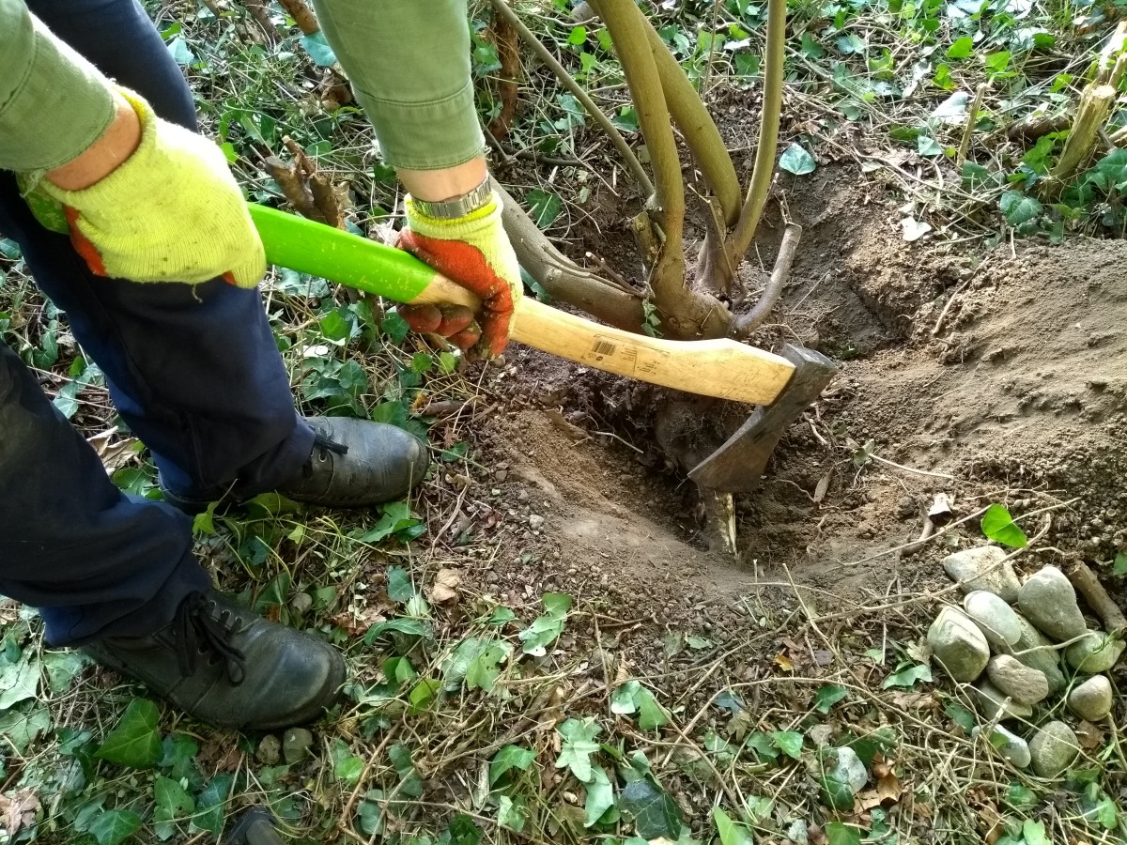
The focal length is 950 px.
Question: Can you tell whether the orange palm glove seen at 470,269 is broader than 2 in? Return JSON.
Answer: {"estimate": true}

Question: longest dimension the black leather boot seen at 345,467
In inches, please. Return JSON.
Answer: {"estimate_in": 11.6}

Question: What's the yellow knit glove seen at 164,210's width (inches)? Return JSON.
Answer: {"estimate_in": 4.7}

Question: Which is further off, the axe seen at 582,343 or the green sleeve cuff seen at 426,130? Return JSON.
Answer: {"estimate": "axe"}

Question: 2.3 in wide hole, the black leather boot seen at 345,467 pass or not
Return JSON.
Answer: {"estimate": false}

